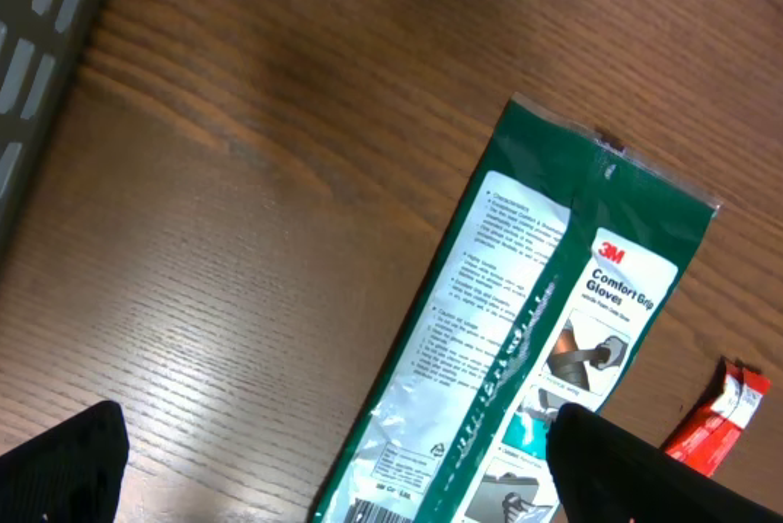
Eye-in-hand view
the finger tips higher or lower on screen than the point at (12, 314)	Lower
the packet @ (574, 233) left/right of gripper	Right
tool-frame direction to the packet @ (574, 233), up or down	Down
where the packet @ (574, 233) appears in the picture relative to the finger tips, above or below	Above
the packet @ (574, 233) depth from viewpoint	25.5 centimetres
